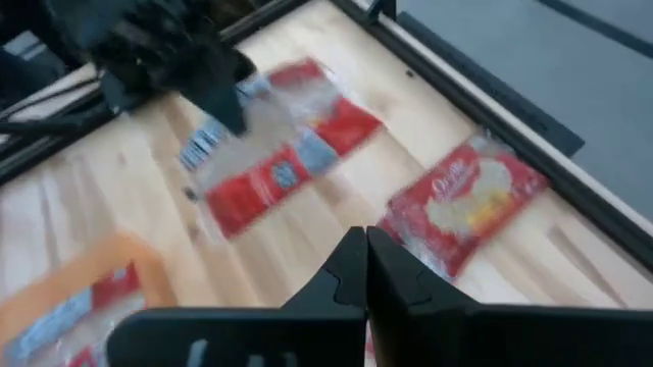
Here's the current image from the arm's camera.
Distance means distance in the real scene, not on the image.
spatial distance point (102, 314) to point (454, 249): 39.7 centimetres
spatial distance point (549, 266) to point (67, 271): 56.8 centimetres
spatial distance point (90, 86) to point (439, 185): 73.8 centimetres
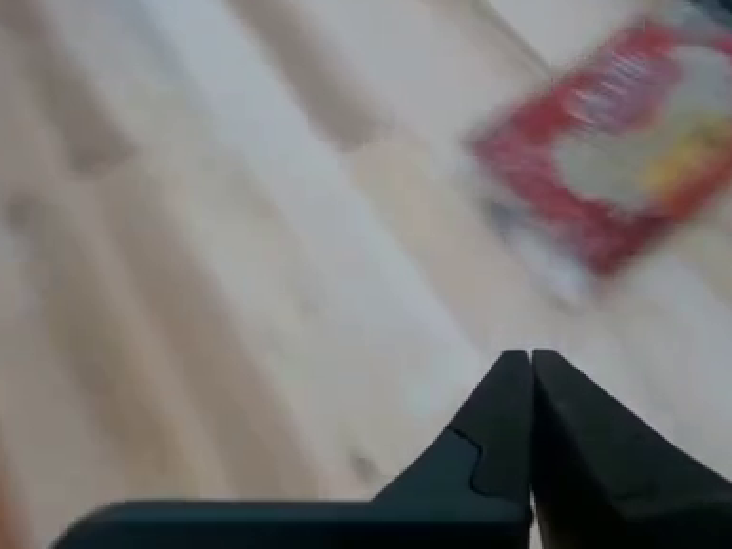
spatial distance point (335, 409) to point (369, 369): 2.5 centimetres
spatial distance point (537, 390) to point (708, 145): 27.5 centimetres
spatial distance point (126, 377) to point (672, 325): 27.3 centimetres
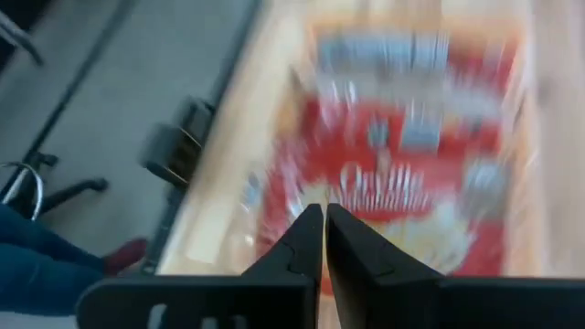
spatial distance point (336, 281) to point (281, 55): 29.7 centimetres
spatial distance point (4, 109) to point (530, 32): 237.9 centimetres
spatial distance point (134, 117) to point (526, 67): 152.7 centimetres
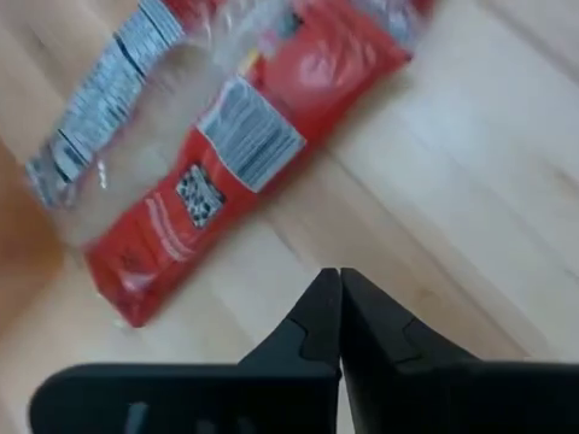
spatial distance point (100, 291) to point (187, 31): 11.9 centimetres
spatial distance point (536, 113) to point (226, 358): 15.5 centimetres
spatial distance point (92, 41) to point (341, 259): 17.1 centimetres
